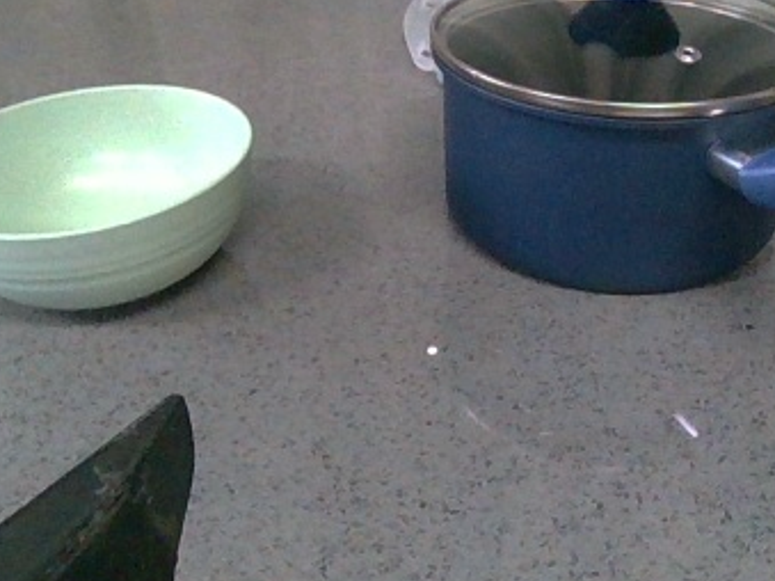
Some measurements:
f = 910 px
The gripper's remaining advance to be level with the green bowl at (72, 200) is 30 centimetres.
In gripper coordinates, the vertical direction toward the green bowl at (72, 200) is down.
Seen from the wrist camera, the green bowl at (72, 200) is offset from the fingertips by 20 centimetres left.
